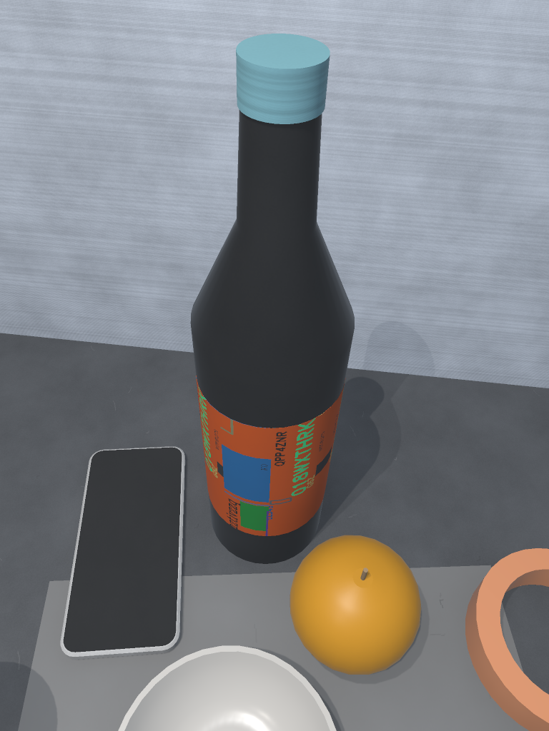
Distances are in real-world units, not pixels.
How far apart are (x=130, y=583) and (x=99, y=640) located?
0.036 m

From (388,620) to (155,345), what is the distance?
39.1 centimetres

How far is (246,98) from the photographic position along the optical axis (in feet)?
0.617

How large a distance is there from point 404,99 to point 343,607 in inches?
12.88

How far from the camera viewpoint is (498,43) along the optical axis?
0.369 meters

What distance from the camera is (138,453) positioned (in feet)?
1.403

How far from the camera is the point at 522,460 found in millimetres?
444

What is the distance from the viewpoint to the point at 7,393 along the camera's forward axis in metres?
0.472

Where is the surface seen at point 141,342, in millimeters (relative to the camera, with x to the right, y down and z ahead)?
(-139, -24, 610)

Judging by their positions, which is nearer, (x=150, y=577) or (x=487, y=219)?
(x=150, y=577)

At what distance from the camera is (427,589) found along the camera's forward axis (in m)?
0.375

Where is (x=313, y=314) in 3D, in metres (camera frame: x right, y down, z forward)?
(0.016, -0.021, 0.239)

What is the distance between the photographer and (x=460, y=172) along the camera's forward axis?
0.435m

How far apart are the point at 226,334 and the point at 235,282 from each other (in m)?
0.023

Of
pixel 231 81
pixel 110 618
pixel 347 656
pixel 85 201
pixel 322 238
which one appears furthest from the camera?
pixel 85 201

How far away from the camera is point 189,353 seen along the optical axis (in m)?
0.509

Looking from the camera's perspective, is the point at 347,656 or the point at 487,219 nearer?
the point at 347,656
